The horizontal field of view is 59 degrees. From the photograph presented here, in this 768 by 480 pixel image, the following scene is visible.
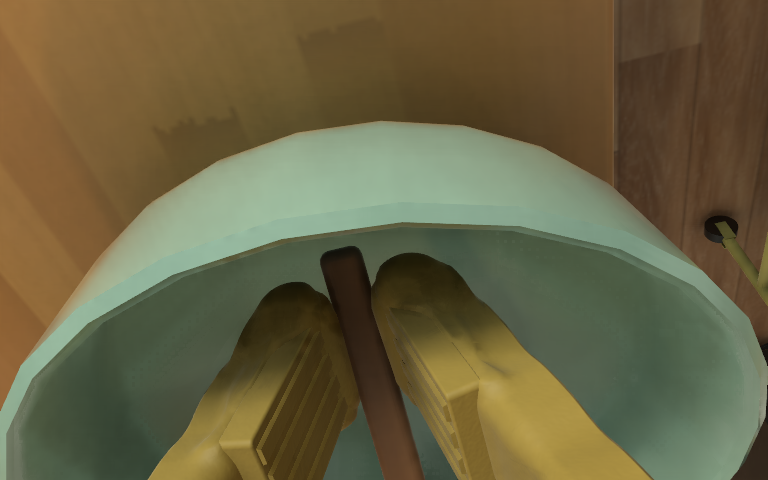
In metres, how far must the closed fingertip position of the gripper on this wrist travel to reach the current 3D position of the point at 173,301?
0.044

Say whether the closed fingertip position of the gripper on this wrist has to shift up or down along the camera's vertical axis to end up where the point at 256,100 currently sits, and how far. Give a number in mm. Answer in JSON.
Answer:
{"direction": "up", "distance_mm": 46}

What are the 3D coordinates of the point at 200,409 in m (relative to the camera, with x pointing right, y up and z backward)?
(-0.029, -0.027, -0.109)

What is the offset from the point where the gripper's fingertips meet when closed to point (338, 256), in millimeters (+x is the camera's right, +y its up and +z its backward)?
(-5, 15, 11)

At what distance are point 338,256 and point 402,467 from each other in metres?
0.045

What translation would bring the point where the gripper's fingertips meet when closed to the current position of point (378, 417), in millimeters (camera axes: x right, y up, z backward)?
(3, -16, 4)

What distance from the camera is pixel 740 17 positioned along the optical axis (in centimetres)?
107.1

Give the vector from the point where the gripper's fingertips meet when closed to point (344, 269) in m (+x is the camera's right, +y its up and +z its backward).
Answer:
(-0.004, 0.012, 0.011)

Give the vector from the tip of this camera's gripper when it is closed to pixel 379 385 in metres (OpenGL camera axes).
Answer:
(0.003, -0.010, 0.005)

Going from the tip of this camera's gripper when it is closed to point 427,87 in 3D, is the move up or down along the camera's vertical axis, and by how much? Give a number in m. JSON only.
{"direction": "up", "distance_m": 0.049}

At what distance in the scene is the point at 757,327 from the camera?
1591 mm

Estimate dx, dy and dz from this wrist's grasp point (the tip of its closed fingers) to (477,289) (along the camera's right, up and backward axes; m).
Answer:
(0.028, 0.005, -0.040)

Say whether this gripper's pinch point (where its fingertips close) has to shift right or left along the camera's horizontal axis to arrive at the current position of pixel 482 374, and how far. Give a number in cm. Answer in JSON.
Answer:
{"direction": "right", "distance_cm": 1.7}

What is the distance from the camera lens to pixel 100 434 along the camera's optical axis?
0.464 ft

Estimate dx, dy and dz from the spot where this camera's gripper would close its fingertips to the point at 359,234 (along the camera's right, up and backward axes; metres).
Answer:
(-0.002, 0.019, -0.024)

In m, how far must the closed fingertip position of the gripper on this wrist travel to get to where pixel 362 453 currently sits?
0.067

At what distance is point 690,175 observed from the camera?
4.175 ft

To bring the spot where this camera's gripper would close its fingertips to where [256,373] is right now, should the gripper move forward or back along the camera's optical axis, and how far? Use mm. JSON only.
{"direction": "back", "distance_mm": 24}
